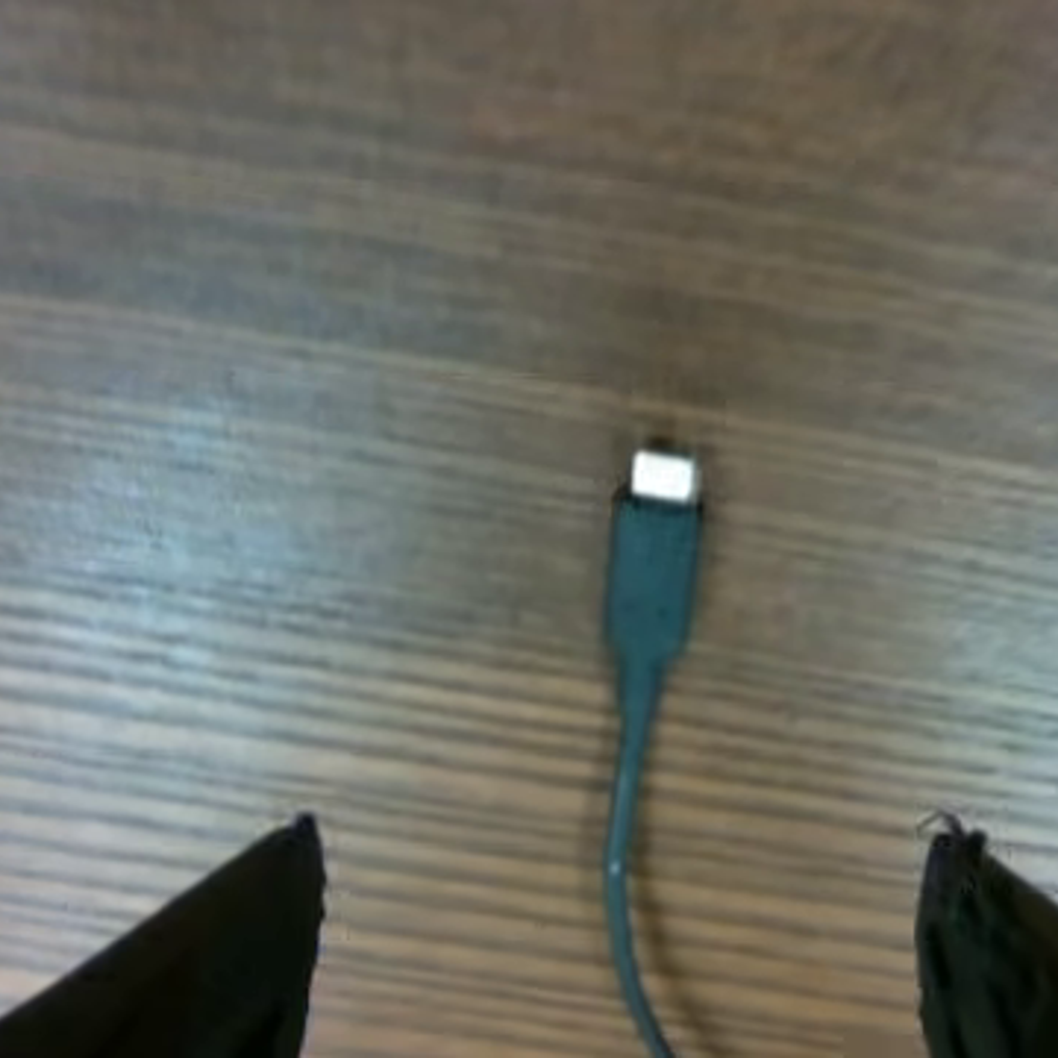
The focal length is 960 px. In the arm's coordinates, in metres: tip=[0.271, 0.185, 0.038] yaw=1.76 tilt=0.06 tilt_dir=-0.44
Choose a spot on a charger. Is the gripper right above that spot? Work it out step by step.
Charger: pixel (653, 565)
Where the gripper would land: (635, 618)
Offset right in the picture ~ 0.002 m
Offset up in the picture ~ 0.009 m
Picture right, in the arm's axes = (cos(yaw), sin(yaw)) = (cos(1.76), sin(1.76)) = (-0.188, 0.982)
Picture up, in the arm's axes = (-sin(yaw), cos(yaw)) = (-0.982, -0.188)
Move = offset right * picture right + offset up * picture up = 0.002 * (-0.188, 0.982) + 0.009 * (-0.982, -0.188) = (-0.009, 0.000) m
Goal = tip + move = (0.271, 0.185) + (-0.009, 0.000) = (0.262, 0.185) m
Distance to move = sqrt((-0.009)**2 + 0.000**2) = 0.009 m
Lined up (within 0.02 m)? 0.009 < 0.02, so yes
